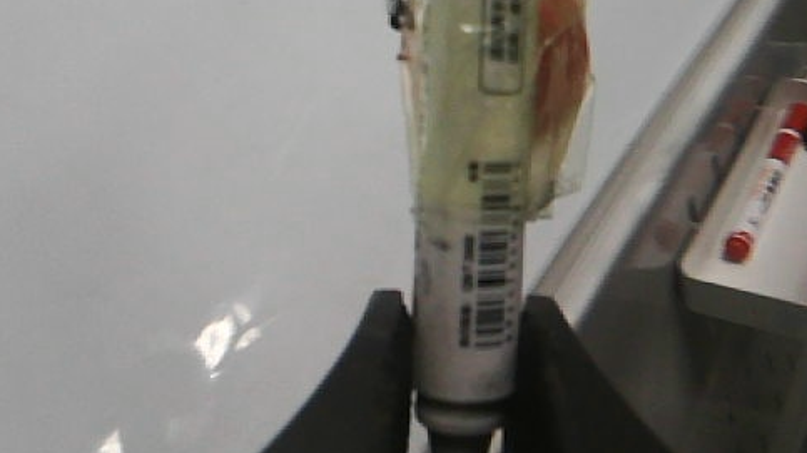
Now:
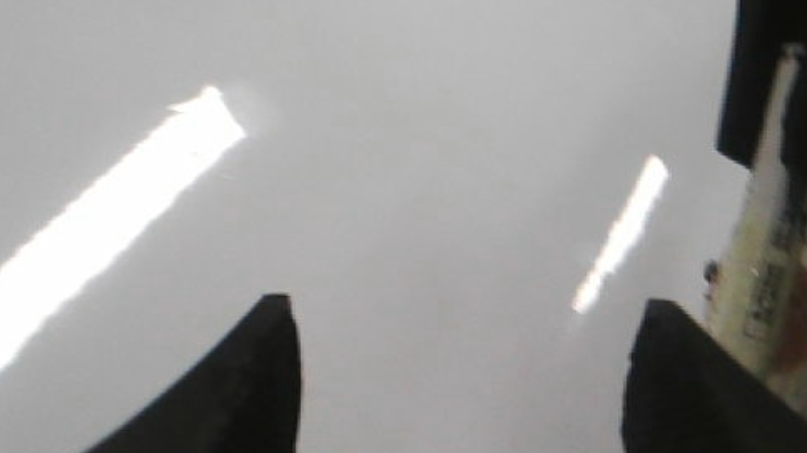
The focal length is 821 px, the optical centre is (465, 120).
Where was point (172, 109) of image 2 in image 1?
out of view
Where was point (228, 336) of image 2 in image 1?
on the gripper
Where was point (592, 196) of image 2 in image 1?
out of view
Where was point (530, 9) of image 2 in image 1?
out of view
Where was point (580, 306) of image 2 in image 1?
hidden
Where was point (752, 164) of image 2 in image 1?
moved
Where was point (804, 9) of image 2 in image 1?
out of view
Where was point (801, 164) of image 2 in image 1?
moved
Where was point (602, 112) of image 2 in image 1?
out of view
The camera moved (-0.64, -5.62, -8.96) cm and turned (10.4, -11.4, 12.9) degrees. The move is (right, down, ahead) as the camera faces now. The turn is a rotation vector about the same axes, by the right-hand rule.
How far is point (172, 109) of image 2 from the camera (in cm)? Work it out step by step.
In image 1: out of view, so can't triangulate
Estimated depth ≈ 38.5 cm
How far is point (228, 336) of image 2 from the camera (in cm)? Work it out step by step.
In image 1: it moves with the camera, so can't triangulate
Estimated depth ≈ 9.4 cm
